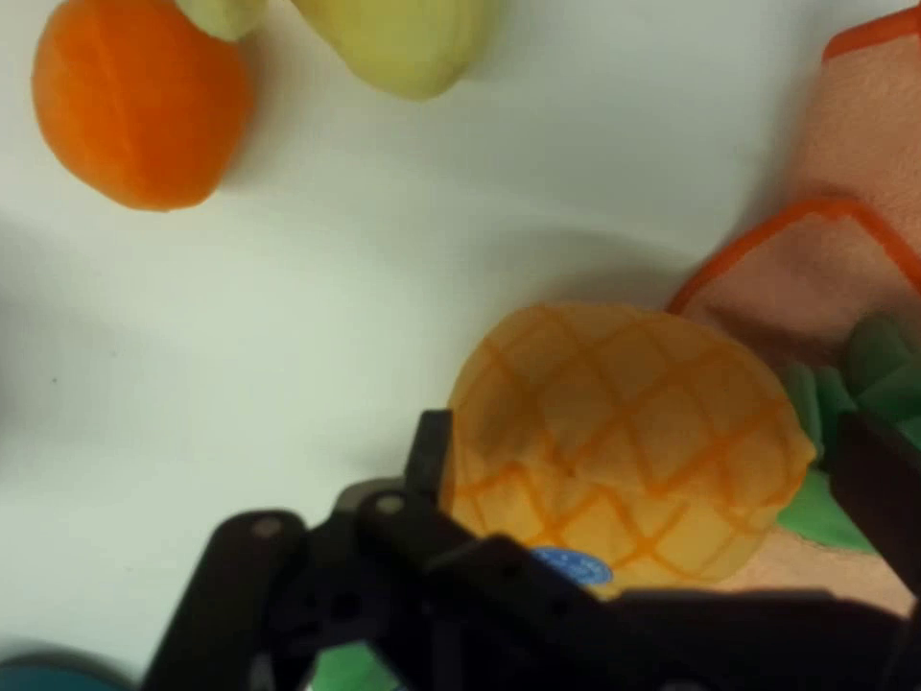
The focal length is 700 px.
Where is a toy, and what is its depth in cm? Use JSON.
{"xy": [633, 454], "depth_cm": 16.4}
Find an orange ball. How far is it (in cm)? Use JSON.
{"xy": [138, 83], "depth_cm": 17.7}
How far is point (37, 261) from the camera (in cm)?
23.7
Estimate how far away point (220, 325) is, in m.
0.24
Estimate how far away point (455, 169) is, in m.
0.22
